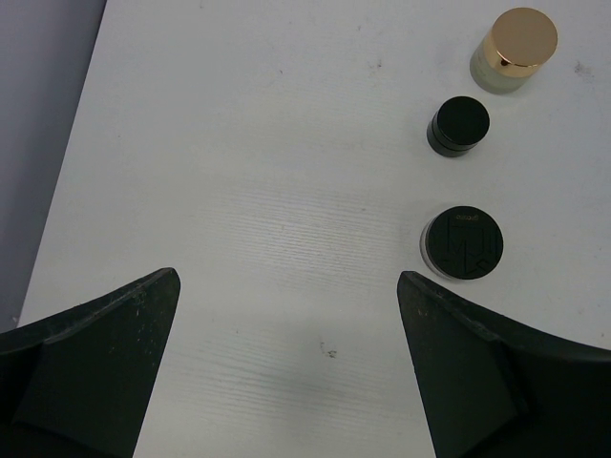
Operator: Between saying the small black jar at [458, 125] is on the photo's right and saying it is on the photo's left, which is accurate, the second or the first?
[A] the first
[B] the second
Robot: A
Operator: Swiping the tan jar at [516, 49] toward the gripper: right or left, from the camera's view?
[A] right
[B] left
Robot: B
Operator: If you slide a sheet of paper down over the printed photo from its top edge, which of the larger black jar at [463, 243] or the tan jar at [516, 49] gets hidden first?
[A] the tan jar
[B] the larger black jar
Robot: A
Operator: Suppose a check flags an error unless the tan jar at [516, 49] sits right of the gripper from the camera's view. Would the check pass?
[A] no
[B] yes
Robot: B
Operator: If you cut the picture in two and binned the half with the small black jar at [458, 125], which half, left or right, did you bin?
[A] left
[B] right
Robot: B
Operator: Plotting raw top-origin pixel (x, y) centers on a standard y-up chart, which point sits nearer the chart's top, the larger black jar at [463, 243] or the small black jar at [458, 125]?
[A] the larger black jar
[B] the small black jar
Robot: A
